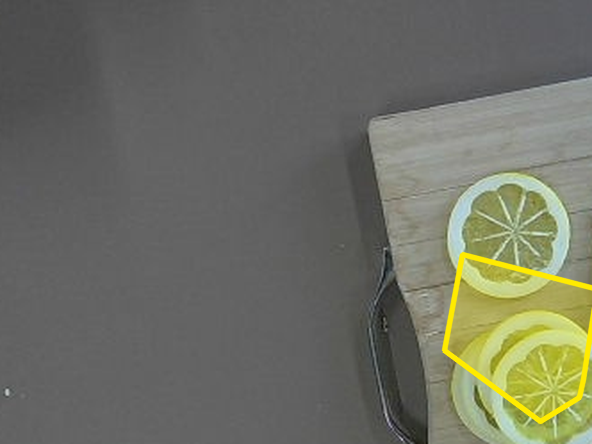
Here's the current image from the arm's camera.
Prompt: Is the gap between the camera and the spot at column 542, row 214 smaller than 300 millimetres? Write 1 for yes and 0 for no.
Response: 0

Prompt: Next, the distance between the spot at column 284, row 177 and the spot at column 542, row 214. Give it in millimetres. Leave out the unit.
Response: 127

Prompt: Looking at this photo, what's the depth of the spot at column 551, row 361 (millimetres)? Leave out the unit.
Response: 363

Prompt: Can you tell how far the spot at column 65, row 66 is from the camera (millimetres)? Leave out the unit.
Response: 429

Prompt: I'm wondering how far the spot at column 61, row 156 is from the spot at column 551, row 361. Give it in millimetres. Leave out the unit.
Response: 256

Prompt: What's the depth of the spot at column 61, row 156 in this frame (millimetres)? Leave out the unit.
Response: 425

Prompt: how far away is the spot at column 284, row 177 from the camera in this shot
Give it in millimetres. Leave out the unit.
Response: 413

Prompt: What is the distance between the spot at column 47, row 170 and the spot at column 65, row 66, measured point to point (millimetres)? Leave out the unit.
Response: 52

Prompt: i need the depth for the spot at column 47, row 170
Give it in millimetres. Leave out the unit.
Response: 425

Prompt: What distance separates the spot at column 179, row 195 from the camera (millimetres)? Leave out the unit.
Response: 418

